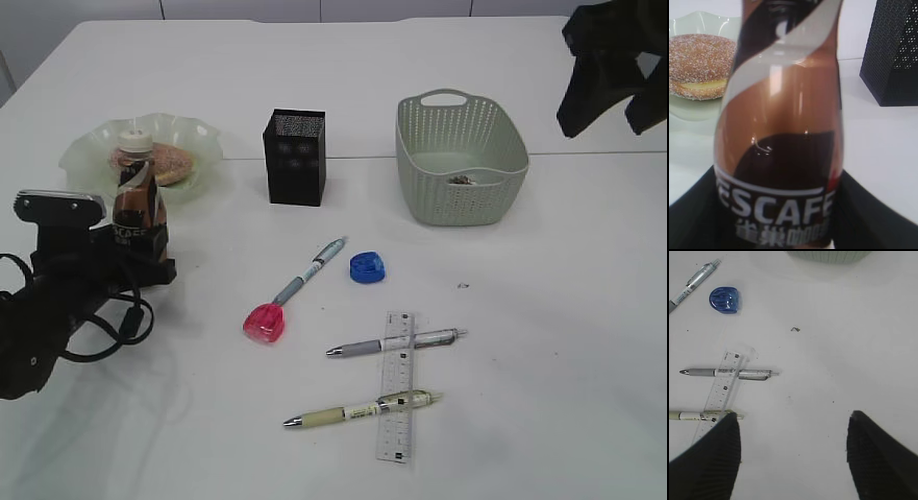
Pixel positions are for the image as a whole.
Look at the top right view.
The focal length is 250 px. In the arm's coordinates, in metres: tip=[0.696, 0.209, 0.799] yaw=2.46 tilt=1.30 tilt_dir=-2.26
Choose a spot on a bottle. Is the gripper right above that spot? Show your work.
Bottle: at (781, 130)
Where the gripper would land: (775, 183)
Offset right in the picture: about 0.000 m
Offset up in the picture: about -0.018 m, after correcting for the viewing angle (in raw pixels, the point is above the landing spot)
Picture right, in the arm's axes = (cos(yaw), sin(yaw)) = (cos(2.46), sin(2.46)) = (-0.777, 0.630)
Picture up, in the arm's axes = (-sin(yaw), cos(yaw)) = (-0.630, -0.777)
Move = offset right * picture right + offset up * picture up = 0.000 * (-0.777, 0.630) + (-0.018) * (-0.630, -0.777) = (0.011, 0.014) m
Goal = tip + move = (0.696, 0.209) + (0.011, 0.014) = (0.707, 0.223) m
Length of the move = sqrt(0.011^2 + 0.014^2) = 0.018 m
Lined up (within 0.02 m)? 0.018 < 0.02, so yes
